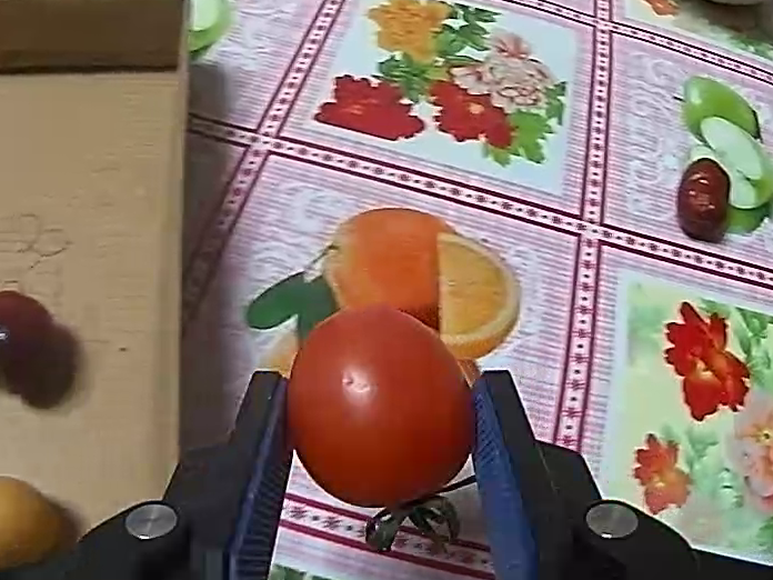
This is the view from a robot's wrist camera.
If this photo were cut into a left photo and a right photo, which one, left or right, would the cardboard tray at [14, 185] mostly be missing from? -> right
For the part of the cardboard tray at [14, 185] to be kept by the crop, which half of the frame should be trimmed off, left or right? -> right
